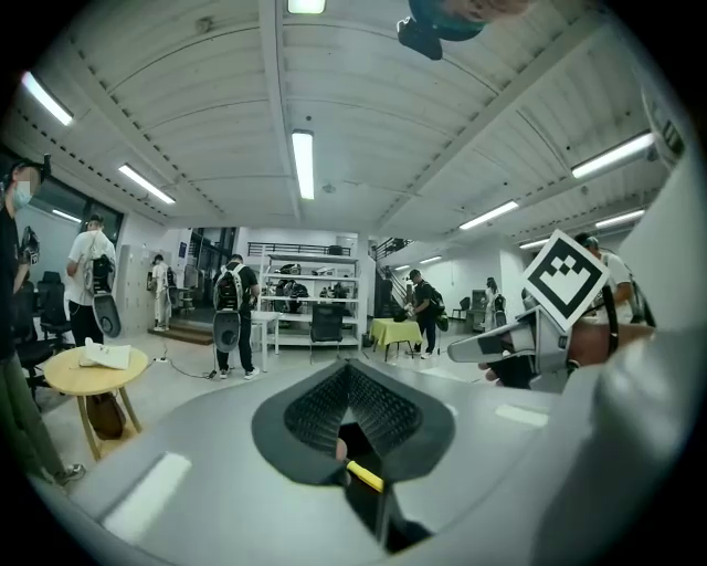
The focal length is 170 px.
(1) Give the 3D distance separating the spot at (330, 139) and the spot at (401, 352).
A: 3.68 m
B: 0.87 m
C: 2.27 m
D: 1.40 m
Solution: A: 3.68 m
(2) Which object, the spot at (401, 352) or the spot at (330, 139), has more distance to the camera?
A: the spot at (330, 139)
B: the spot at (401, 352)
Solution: B: the spot at (401, 352)
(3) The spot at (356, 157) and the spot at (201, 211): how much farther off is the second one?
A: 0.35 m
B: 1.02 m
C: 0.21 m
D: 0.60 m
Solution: B: 1.02 m
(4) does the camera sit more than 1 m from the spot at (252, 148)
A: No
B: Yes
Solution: B: Yes
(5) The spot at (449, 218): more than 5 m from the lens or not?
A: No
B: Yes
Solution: A: No
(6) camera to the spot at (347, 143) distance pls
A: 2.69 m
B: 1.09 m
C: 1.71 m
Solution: C: 1.71 m
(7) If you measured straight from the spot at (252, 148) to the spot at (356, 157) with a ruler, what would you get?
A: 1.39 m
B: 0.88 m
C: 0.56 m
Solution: A: 1.39 m
